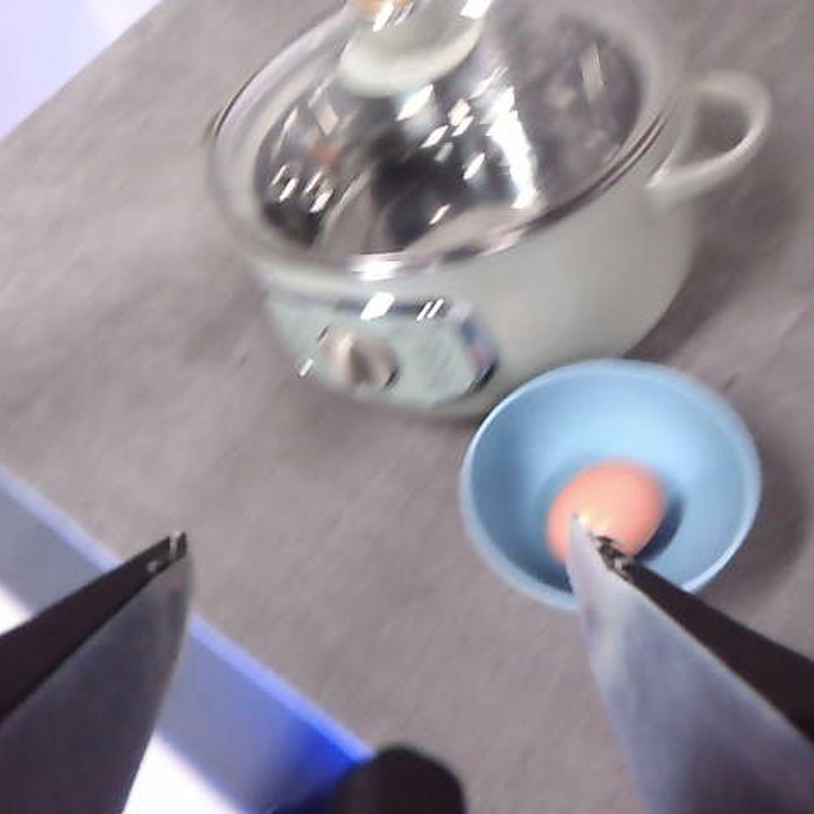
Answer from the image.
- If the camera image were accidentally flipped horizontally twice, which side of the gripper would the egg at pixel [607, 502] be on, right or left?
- Right.
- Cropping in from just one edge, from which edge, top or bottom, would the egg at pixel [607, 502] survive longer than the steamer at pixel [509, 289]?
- Top.
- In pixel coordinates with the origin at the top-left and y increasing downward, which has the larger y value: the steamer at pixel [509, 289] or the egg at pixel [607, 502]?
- The egg.
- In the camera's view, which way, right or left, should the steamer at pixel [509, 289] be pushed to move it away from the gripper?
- Right.
